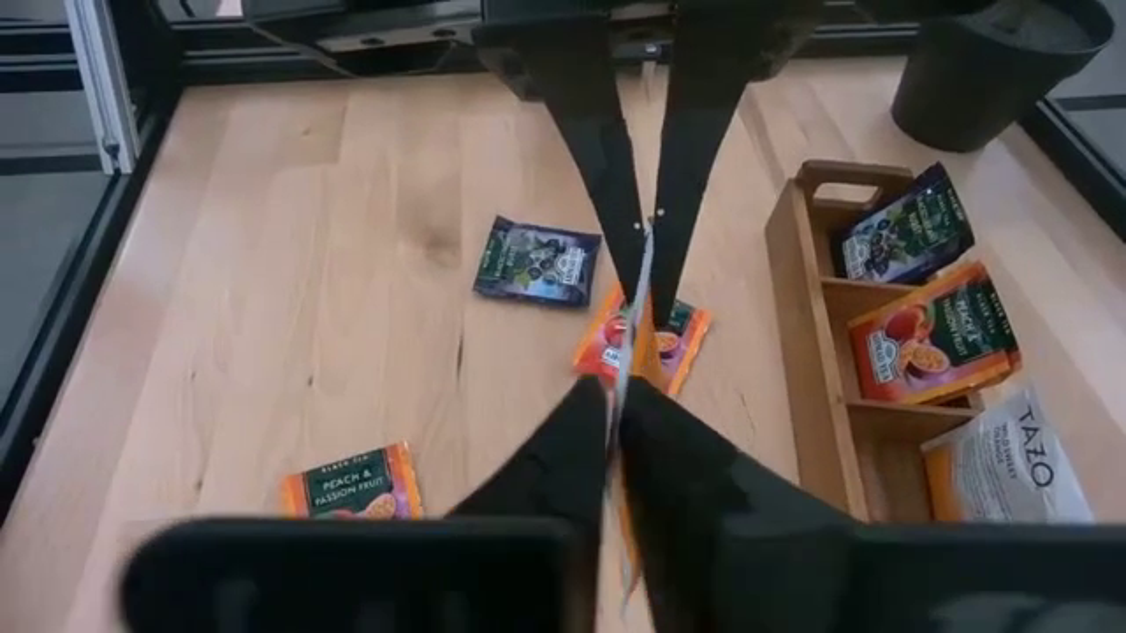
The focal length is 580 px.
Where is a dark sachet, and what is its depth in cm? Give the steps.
Position in the image: (537, 261)
Opposite edges: (483, 254), (592, 274)
Size in pixels = √((592 − 483)² + (274 − 254)²) = 111 px
Real size ≈ 7.4 cm
Depth = focal length × real size ÷ size in pixels = 580 × 7.4 ÷ 111 = 38.7 cm
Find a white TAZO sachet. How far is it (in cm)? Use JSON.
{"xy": [998, 466], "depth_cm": 25.4}
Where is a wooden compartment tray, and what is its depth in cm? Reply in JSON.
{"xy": [870, 449], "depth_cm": 31.2}
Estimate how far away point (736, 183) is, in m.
0.44
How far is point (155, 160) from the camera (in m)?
0.44
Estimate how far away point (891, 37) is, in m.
0.53
